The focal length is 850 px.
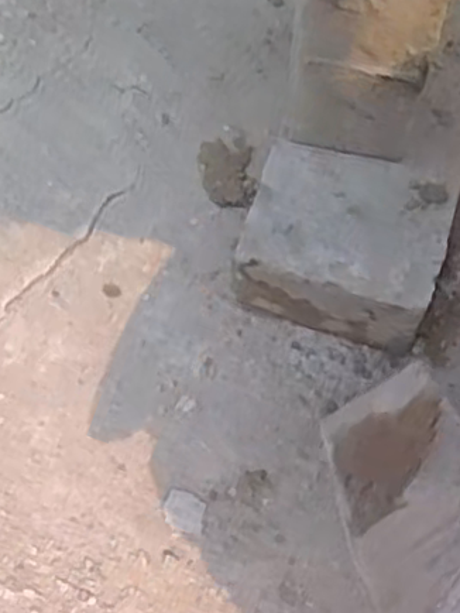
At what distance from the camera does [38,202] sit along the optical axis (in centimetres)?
54.2

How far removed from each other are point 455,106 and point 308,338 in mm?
157

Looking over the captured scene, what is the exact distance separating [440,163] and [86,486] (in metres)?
0.26

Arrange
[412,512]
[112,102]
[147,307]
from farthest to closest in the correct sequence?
1. [112,102]
2. [147,307]
3. [412,512]

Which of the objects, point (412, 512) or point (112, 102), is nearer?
point (412, 512)

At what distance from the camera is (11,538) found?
45.3cm

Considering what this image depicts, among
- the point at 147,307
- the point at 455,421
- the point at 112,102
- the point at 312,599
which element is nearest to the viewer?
the point at 455,421

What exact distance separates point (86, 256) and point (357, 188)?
6.79 inches

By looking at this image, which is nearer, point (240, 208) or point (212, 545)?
point (212, 545)

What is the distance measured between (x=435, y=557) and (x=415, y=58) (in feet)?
0.76

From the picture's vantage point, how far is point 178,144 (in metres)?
0.55

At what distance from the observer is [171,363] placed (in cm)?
49.6

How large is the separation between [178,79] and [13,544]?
12.29 inches

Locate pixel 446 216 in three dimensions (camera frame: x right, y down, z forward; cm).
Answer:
(11.8, -4.9, 45.9)

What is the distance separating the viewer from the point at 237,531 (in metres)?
0.45

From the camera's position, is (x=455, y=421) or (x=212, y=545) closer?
(x=455, y=421)

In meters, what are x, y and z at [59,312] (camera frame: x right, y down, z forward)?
(-0.100, 0.004, 0.512)

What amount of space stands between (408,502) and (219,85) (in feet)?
1.14

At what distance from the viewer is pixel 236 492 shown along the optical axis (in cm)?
46.0

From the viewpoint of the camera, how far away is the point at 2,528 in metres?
0.46

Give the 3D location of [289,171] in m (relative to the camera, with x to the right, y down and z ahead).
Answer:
(0.033, -0.073, 0.469)

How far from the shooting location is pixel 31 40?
1.923 ft

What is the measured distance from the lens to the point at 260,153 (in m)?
0.55
